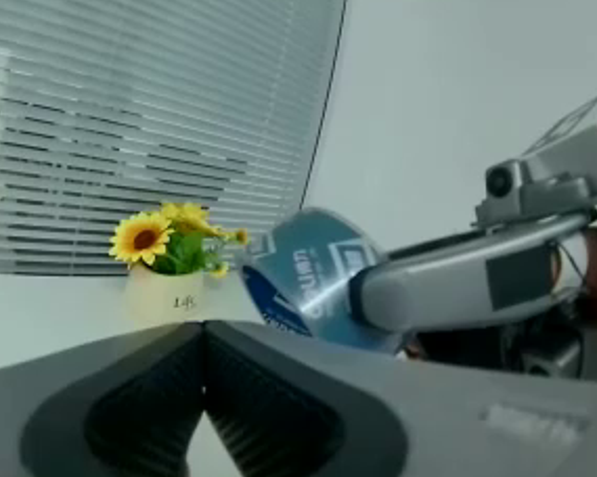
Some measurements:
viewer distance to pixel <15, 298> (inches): 13
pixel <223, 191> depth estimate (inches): 25
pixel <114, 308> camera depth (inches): 16
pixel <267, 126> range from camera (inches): 26
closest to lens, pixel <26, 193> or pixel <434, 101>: pixel <26, 193>
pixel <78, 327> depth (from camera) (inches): 14
